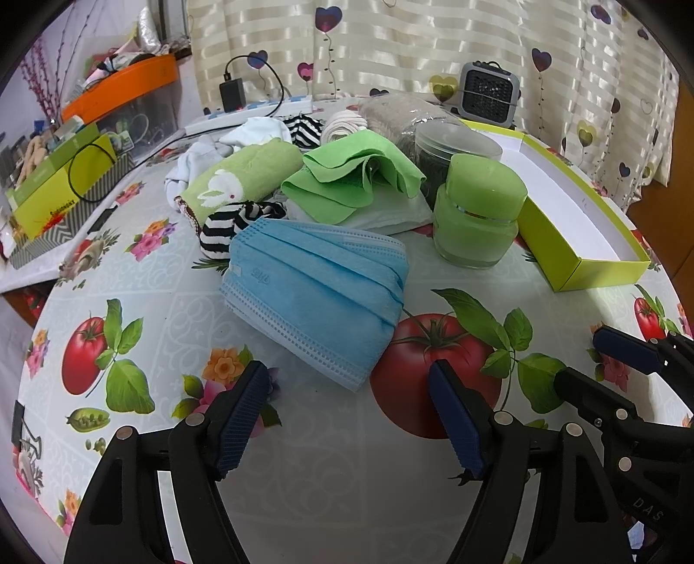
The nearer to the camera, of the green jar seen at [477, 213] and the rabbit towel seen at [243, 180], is the green jar.
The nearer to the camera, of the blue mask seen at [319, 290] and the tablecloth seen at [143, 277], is the blue mask.
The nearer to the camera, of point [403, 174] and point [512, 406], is point [512, 406].
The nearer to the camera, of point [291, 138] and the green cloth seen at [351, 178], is the green cloth seen at [351, 178].
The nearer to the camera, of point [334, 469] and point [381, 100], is point [334, 469].
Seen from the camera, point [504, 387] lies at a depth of 4.5 in.
